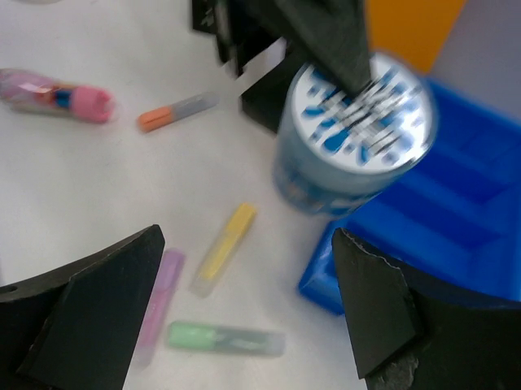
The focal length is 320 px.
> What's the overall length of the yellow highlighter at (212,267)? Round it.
Around 12 centimetres.
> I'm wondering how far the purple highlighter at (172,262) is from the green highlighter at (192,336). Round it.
Around 8 centimetres.
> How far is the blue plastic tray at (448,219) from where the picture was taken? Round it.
Around 40 centimetres.
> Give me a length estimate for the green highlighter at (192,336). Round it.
Around 12 centimetres.
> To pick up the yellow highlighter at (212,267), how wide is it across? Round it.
Around 2 centimetres.
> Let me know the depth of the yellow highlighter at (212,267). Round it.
Around 35 centimetres.
